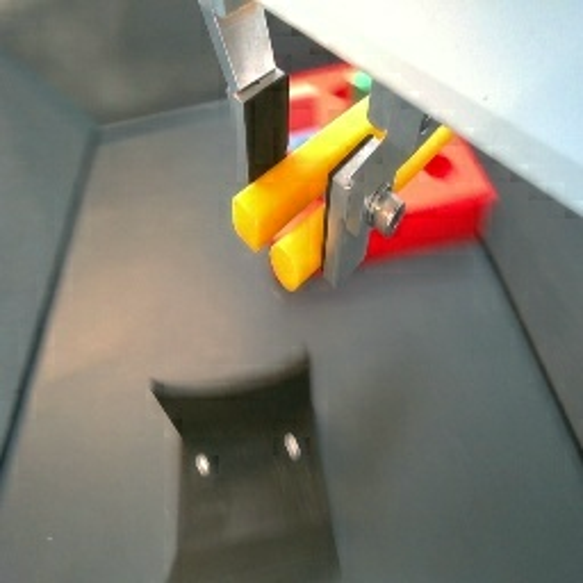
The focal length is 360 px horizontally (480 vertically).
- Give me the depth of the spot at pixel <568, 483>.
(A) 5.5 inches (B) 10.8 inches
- (B)
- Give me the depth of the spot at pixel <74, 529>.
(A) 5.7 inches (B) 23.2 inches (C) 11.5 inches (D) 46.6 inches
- (C)
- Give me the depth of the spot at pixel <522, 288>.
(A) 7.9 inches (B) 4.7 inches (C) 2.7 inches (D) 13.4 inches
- (D)
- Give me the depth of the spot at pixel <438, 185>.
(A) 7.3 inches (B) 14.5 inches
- (B)
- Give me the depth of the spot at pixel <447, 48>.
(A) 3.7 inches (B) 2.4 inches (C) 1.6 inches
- (B)
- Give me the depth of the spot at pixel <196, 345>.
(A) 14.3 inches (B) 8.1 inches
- (A)
